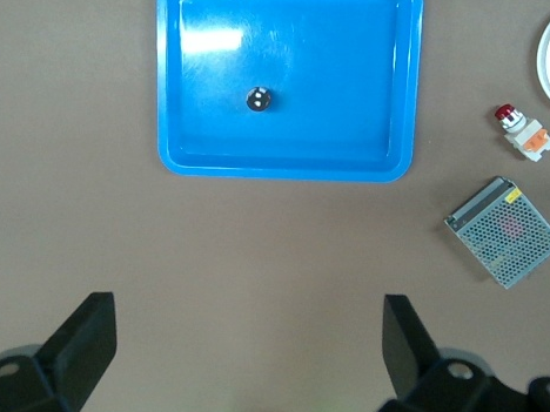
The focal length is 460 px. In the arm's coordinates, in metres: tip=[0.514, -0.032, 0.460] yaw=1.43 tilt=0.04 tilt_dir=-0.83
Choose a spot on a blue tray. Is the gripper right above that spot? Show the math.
Blue tray: pixel (286, 170)
Spot straight below the gripper: (278, 154)
Error right in the image ≈ 0.011 m
Error up in the image ≈ -0.019 m
Image right, in the arm's axes = (cos(yaw), sin(yaw)) = (cos(1.43), sin(1.43)) = (0.140, 0.990)
Image up, in the arm's axes = (-sin(yaw), cos(yaw)) = (-0.990, 0.140)
Move = error right · image right + error up · image up = 0.011 · (0.140, 0.990) + (-0.019) · (-0.990, 0.140) = (0.020, 0.008) m
Goal = tip + move = (0.514, -0.032) + (0.020, 0.008) = (0.534, -0.024) m
Distance to move = √(0.020² + 0.008²) = 0.022 m
Lined up (within 0.02 m)? 0.022 ≥ 0.02, so no
